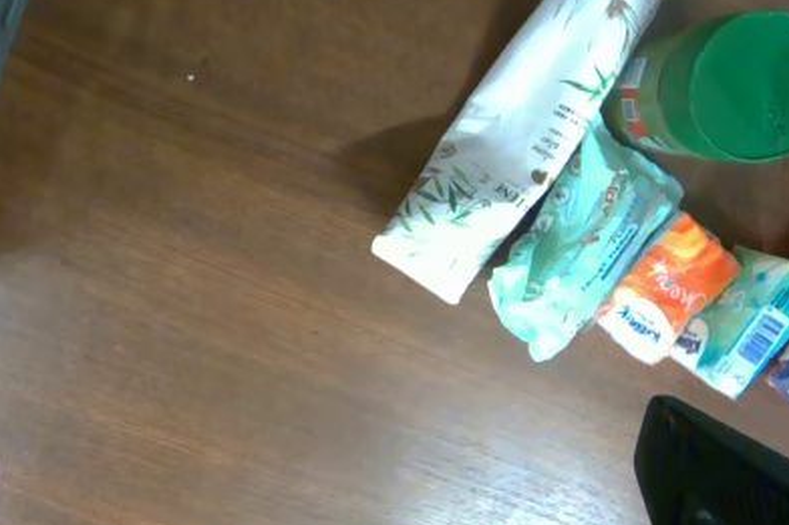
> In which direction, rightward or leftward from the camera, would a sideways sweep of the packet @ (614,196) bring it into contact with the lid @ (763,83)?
rightward
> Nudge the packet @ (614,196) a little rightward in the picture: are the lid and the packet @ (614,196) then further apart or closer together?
closer together
